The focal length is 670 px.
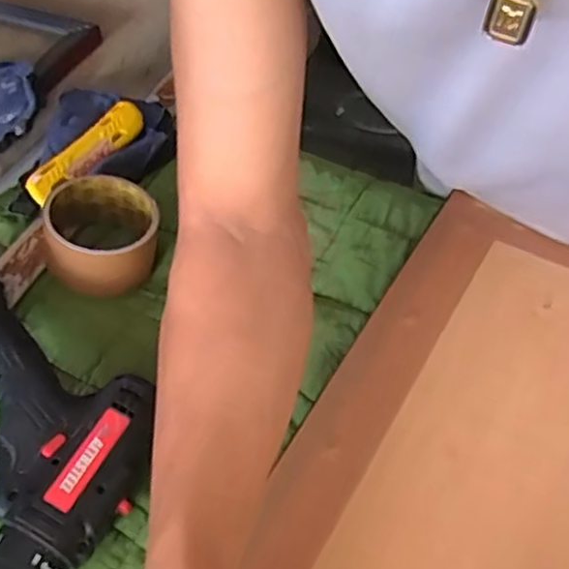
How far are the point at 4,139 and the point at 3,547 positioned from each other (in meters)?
0.353

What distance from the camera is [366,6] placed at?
0.858ft

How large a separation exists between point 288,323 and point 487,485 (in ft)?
0.555

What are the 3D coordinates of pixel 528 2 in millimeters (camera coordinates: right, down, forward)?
(74, -86, 207)

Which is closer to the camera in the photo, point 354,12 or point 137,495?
point 354,12

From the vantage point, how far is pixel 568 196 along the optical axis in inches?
14.80

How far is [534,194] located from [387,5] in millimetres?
174

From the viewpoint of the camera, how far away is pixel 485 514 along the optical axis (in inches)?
15.72

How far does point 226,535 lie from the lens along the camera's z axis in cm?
29.4

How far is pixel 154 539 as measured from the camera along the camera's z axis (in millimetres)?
296

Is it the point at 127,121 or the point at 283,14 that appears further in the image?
the point at 127,121

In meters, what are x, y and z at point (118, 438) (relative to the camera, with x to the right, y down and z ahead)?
(-0.099, 0.092, 0.394)

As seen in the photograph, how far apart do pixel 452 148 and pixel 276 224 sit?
101mm

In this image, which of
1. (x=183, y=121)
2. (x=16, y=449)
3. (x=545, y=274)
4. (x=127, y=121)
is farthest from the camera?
(x=127, y=121)

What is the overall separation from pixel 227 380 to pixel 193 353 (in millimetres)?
23

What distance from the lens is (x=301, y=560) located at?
0.381m

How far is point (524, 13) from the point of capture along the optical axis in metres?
0.209

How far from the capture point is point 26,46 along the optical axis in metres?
0.698

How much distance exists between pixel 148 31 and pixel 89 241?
0.314 metres

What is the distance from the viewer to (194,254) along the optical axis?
1.139ft

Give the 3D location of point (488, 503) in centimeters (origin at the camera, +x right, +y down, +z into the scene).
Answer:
(12.1, 13.0, 40.3)

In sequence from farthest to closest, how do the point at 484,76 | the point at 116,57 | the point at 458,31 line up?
the point at 116,57
the point at 484,76
the point at 458,31

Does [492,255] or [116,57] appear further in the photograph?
[116,57]
